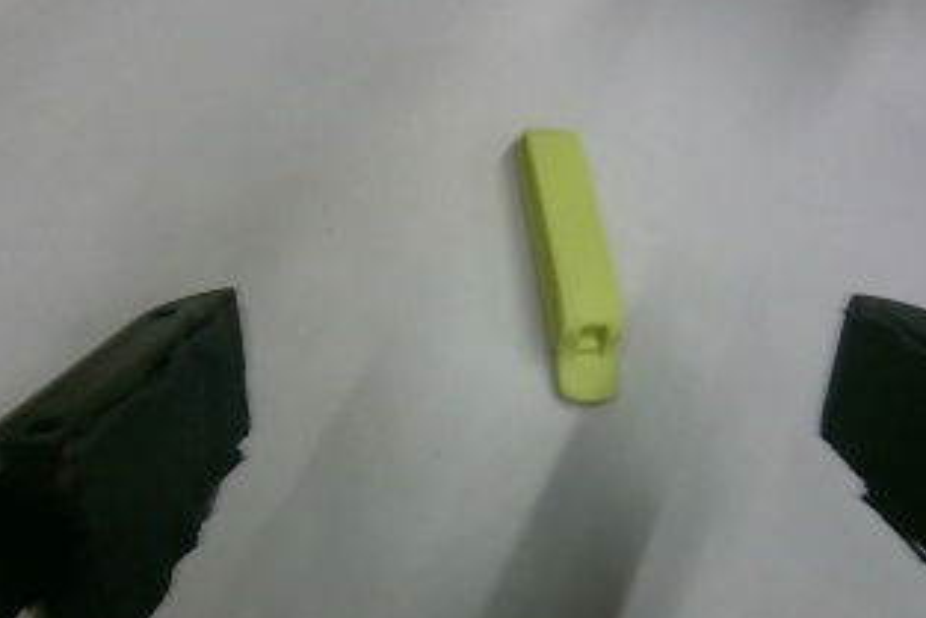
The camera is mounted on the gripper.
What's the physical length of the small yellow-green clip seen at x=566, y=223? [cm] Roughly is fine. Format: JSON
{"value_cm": 6}

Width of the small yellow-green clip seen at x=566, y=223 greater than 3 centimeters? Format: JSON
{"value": false}

